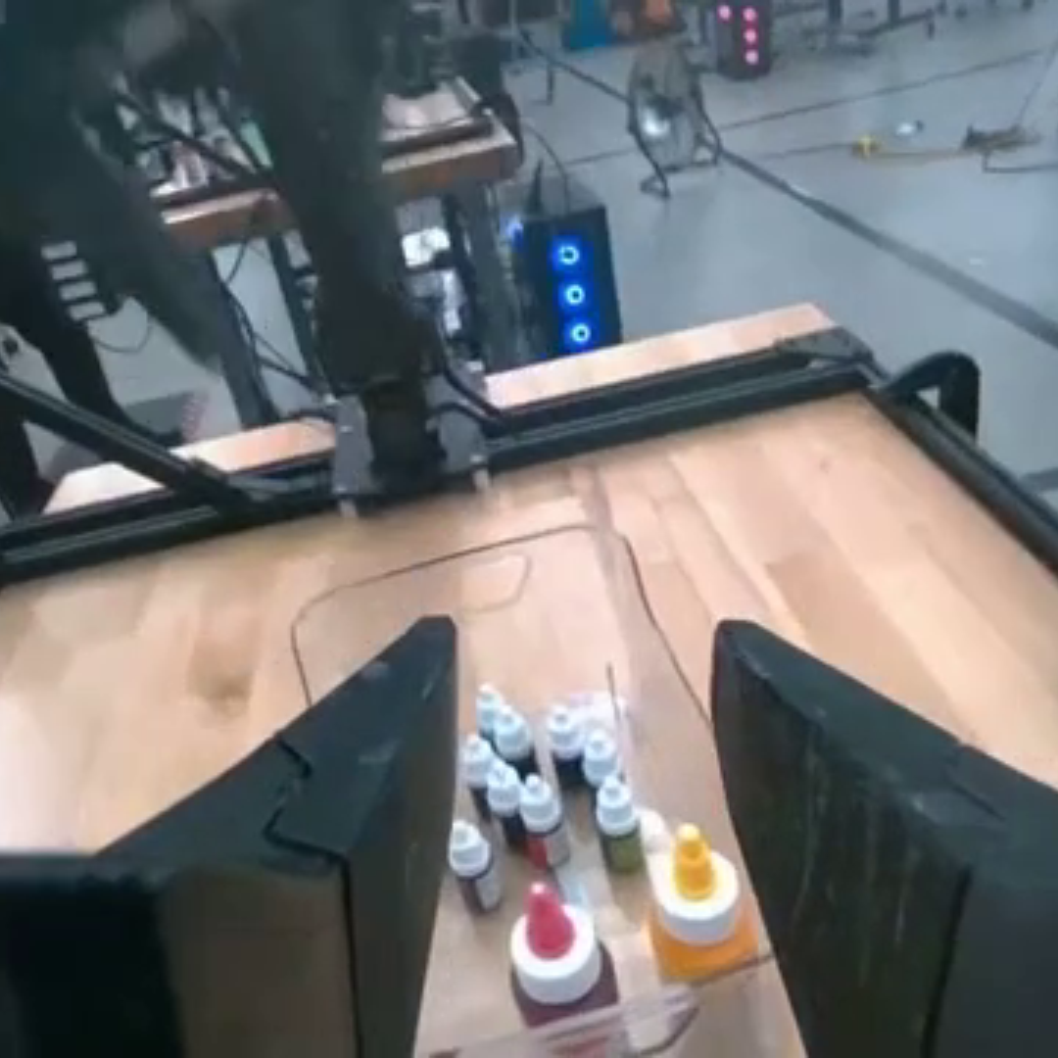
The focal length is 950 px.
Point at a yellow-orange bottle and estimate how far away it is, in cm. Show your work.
Position in the image: (706, 938)
Opposite edges: (673, 851), (716, 973)
Size in pixels = sqrt((716 - 673)^2 + (973 - 851)^2) = 129 px
Actual size ≈ 4.1 cm
Depth = focal length * actual size / size in pixels = 950 * 4.1 / 129 = 30.2 cm
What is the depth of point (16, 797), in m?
0.558
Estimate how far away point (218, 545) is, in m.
0.766
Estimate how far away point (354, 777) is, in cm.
6.8
